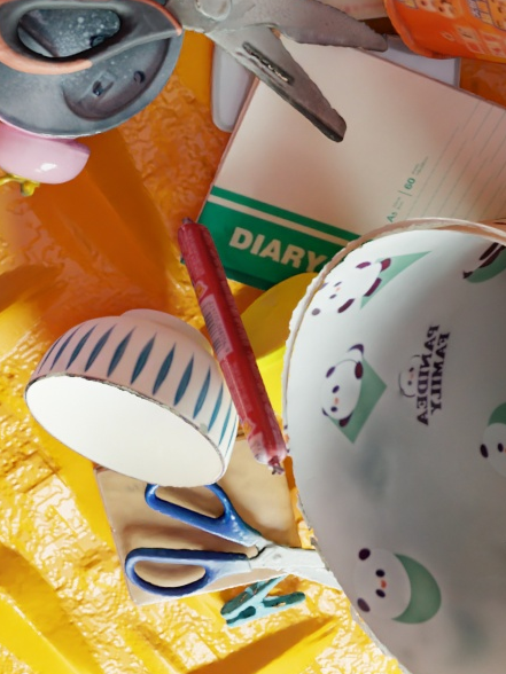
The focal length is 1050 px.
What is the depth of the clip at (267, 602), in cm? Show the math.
Endpoints: (225, 620), (304, 593)
Real span: about 5.4 cm
Span in pixels = sqrt((304 - 225)^2 + (620 - 593)^2) = 83 px
Distance = focal length * real span / span in pixels = 1050 * 5.4 / 83 = 68.3 cm
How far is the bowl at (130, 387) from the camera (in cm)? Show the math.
Endpoints: (25, 398), (231, 398)
Real span: about 11.3 cm
Span in pixels = 231 - 25 = 206 px
Distance = focal length * real span / span in pixels = 1050 * 11.3 / 206 = 57.6 cm
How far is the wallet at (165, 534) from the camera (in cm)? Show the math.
Endpoints: (111, 535), (292, 498)
Real span: about 11.4 cm
Span in pixels = sqrt((292 - 111)^2 + (535 - 498)^2) = 185 px
Distance = focal length * real span / span in pixels = 1050 * 11.4 / 185 = 64.7 cm
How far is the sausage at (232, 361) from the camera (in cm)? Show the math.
Endpoints: (186, 219), (277, 473)
Real span: about 14.1 cm
Span in pixels = sqrt((277 - 186)^2 + (473 - 219)^2) = 270 px
Distance = focal length * real span / span in pixels = 1050 * 14.1 / 270 = 54.8 cm
